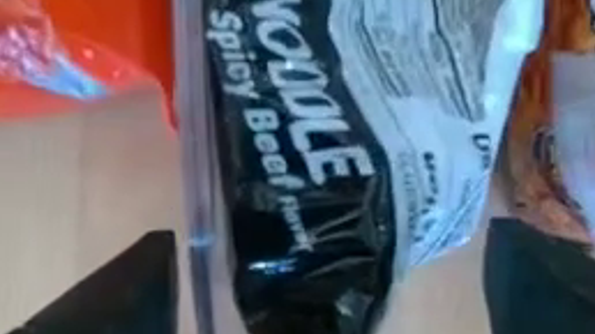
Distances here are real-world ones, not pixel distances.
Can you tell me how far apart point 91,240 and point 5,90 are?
0.179 feet

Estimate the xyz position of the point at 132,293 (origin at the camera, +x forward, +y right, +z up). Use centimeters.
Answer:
(8.3, -1.8, -1.4)

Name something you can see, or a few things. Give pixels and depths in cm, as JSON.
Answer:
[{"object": "dark Fire Noodle packet", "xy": [354, 102], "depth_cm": 13.5}]

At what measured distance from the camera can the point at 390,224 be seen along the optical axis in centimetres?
13.8

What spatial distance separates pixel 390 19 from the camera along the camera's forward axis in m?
0.136

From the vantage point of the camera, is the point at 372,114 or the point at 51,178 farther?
the point at 51,178

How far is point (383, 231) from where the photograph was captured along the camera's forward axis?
5.41 inches

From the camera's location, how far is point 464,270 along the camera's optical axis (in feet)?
0.761

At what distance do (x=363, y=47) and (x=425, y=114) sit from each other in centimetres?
1.7

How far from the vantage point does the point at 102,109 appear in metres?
0.204

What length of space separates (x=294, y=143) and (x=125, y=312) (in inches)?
2.39

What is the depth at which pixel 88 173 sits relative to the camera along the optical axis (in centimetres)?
20.7

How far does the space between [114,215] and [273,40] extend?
9.8 centimetres

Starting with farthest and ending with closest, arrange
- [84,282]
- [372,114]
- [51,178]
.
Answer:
1. [51,178]
2. [372,114]
3. [84,282]

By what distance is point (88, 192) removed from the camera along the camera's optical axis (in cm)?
20.7

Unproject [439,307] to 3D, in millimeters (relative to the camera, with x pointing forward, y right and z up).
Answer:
(232, 42, -42)

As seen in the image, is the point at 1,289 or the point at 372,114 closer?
the point at 372,114

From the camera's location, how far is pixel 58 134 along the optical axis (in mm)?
203
